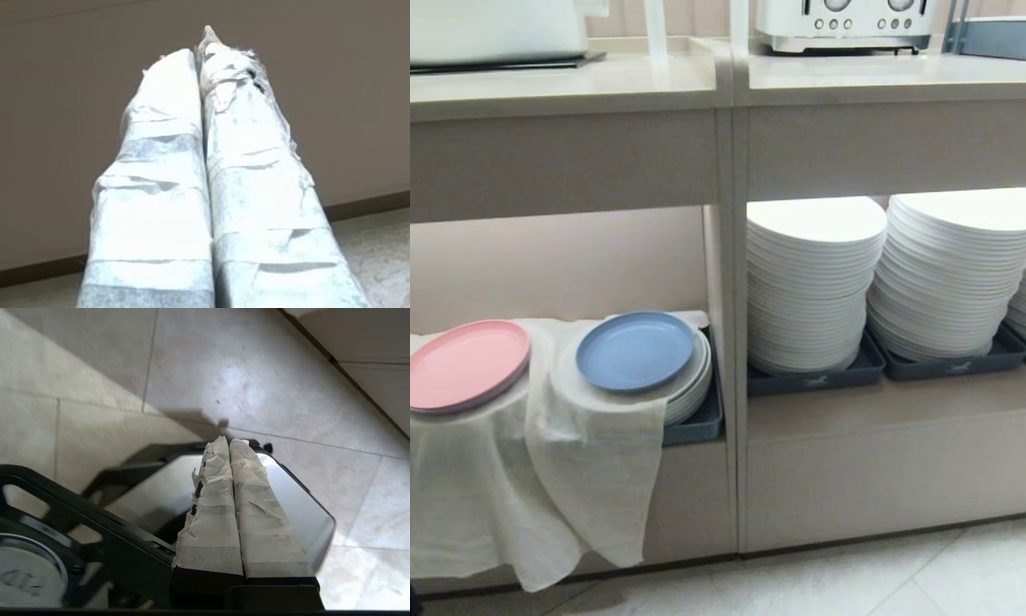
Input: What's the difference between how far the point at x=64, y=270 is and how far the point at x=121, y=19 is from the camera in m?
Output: 0.256 meters
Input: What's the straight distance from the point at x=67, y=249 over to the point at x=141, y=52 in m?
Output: 0.292 meters
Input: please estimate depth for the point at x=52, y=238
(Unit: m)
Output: 0.765 meters
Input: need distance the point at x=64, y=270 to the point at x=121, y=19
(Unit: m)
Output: 0.379 meters
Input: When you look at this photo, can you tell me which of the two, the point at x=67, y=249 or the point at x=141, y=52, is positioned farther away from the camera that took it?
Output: the point at x=67, y=249
